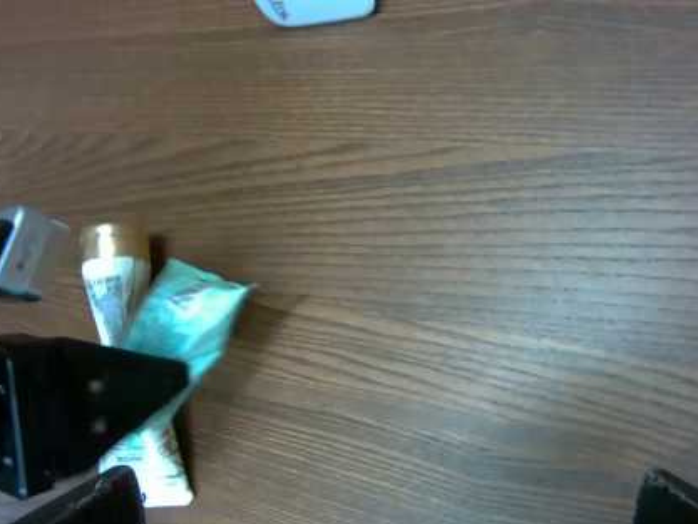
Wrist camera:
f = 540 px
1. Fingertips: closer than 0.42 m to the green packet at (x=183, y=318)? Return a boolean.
True
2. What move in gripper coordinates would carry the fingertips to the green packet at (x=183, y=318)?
0.135 m to the left, 0.089 m down and 0.246 m forward
